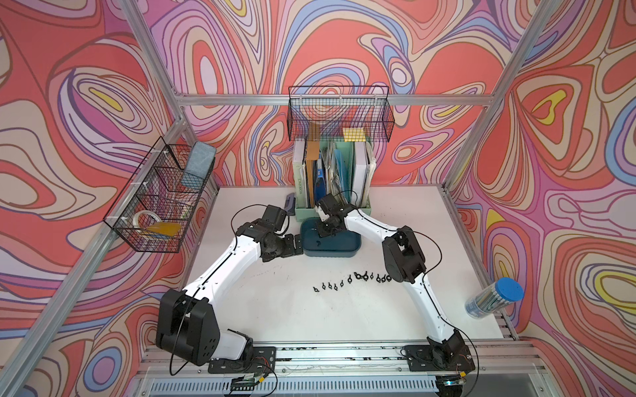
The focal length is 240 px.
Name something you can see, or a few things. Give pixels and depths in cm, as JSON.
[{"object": "teal plastic storage tray", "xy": [341, 242], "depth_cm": 101.3}, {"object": "mint green file organizer", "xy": [321, 168], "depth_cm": 98.2}, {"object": "blue folder", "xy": [320, 186], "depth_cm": 97.8}, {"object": "grey stapler", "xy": [290, 208], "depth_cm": 107.8}, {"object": "white binder", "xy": [359, 175], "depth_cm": 97.1}, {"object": "blue lid clear jar", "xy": [498, 295], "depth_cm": 69.8}]
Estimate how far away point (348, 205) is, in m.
0.812
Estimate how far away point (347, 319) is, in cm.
83.6
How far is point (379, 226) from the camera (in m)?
0.684
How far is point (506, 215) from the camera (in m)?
0.865
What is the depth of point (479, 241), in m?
1.027
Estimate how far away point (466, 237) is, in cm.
109.4
